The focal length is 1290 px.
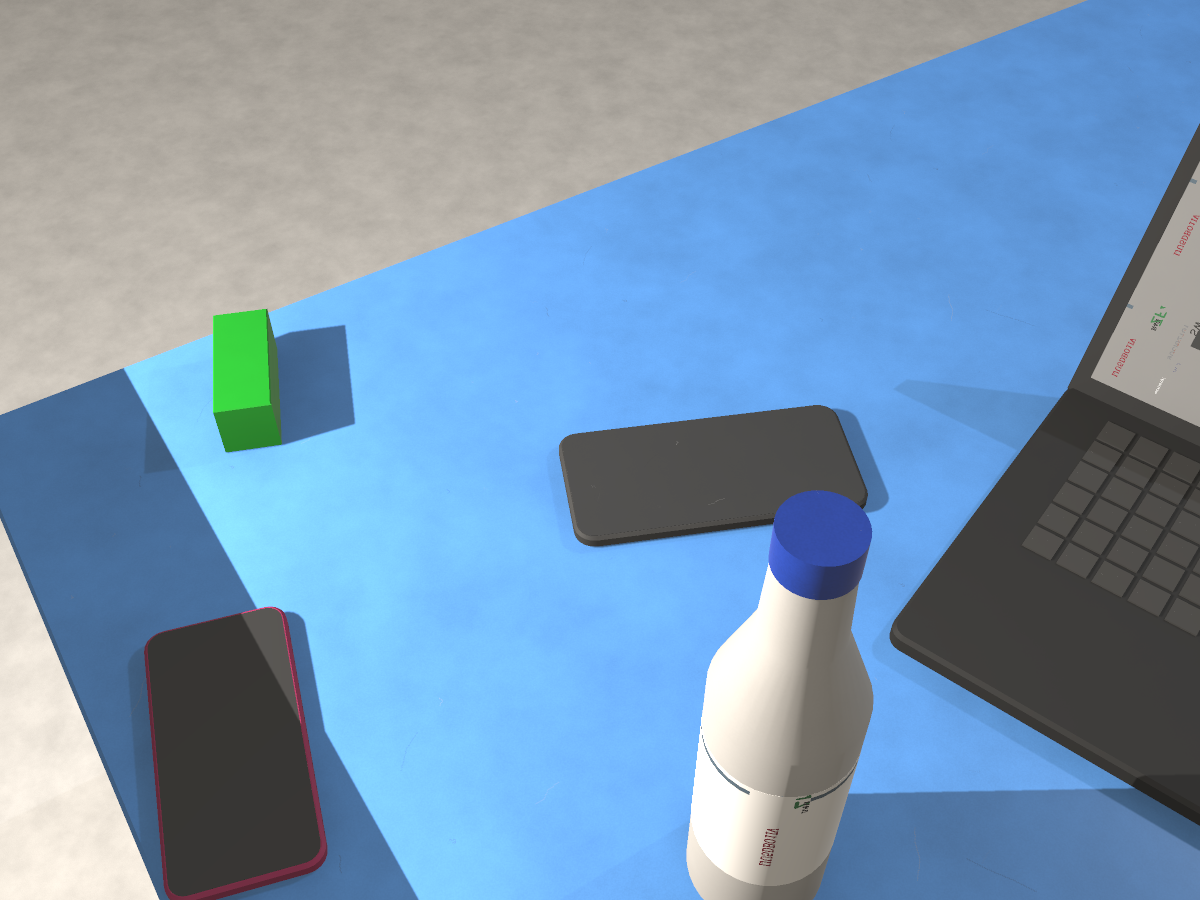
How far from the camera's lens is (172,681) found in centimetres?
61.8

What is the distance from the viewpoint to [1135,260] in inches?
28.32

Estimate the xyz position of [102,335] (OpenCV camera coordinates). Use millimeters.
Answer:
(-784, -181, 2041)

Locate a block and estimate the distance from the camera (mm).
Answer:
[246,381], 719 mm

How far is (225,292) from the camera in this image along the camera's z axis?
211.1cm

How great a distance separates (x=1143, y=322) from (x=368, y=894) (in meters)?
0.51

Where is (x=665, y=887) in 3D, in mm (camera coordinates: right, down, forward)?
(28, 189, 559)

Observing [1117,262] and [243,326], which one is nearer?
[243,326]

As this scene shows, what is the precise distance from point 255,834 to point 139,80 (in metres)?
2.29

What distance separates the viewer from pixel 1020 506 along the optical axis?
687mm

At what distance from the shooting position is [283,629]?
0.64 m

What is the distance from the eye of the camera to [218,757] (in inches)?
23.26

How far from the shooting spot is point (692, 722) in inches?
24.13

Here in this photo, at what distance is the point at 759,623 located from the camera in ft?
1.41

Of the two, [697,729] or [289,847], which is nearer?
[289,847]

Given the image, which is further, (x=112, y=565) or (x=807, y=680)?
(x=112, y=565)

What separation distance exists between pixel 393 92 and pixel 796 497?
7.432ft

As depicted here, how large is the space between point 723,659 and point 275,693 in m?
0.26
